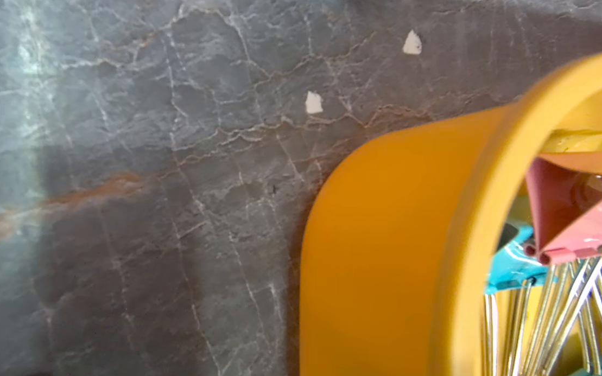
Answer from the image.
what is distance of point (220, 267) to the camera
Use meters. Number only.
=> 0.111
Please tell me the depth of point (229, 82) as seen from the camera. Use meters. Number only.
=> 0.111
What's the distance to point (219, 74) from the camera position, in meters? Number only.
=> 0.109
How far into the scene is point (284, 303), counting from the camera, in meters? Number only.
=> 0.124
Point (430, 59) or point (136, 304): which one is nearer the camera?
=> point (136, 304)
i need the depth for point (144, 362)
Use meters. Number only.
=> 0.099
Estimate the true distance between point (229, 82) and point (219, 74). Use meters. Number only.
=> 0.004
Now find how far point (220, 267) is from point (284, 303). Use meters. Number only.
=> 0.026
